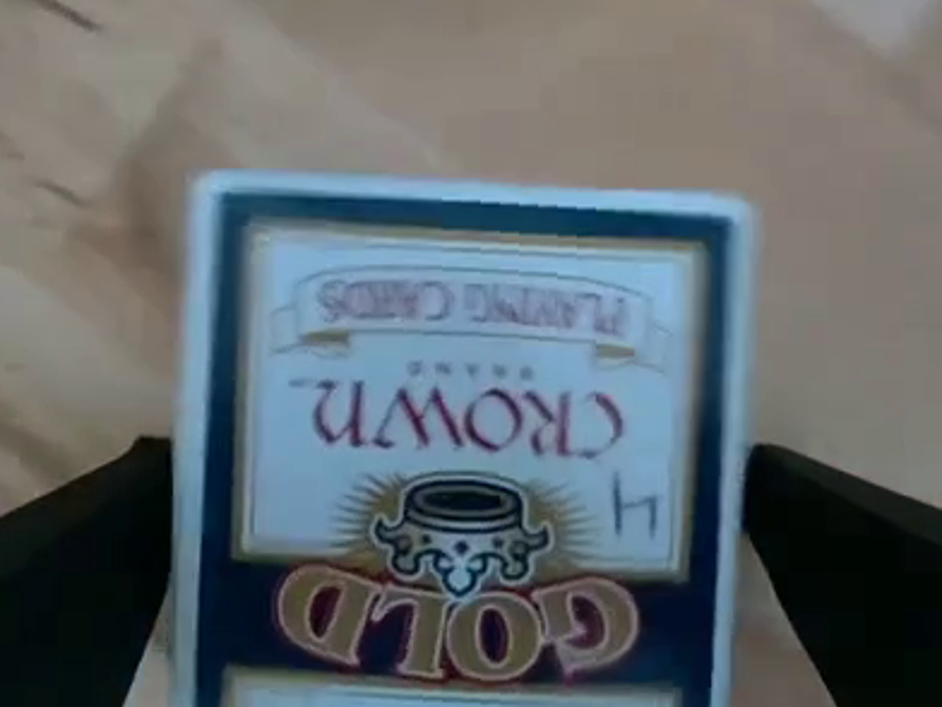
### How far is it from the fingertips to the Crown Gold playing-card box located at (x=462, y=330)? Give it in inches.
1.4 in.

